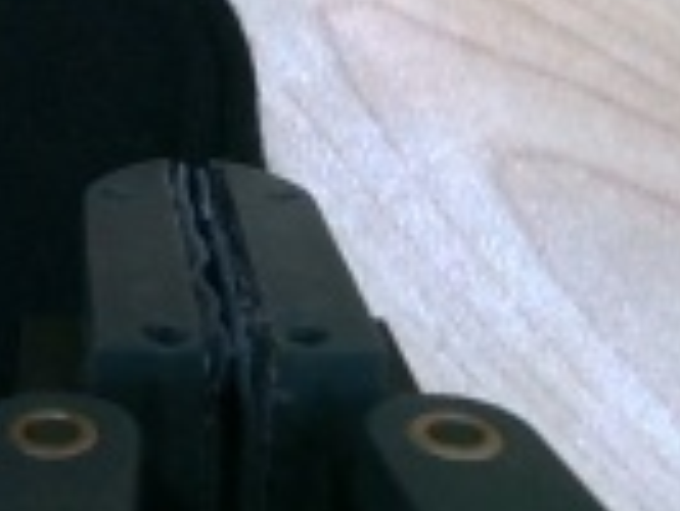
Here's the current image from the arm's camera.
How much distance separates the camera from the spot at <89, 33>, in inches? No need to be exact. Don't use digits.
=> five inches
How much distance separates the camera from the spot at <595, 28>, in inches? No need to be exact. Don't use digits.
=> six inches
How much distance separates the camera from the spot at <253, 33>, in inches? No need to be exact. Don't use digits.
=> six inches
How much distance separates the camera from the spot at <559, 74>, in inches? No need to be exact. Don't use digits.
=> six inches
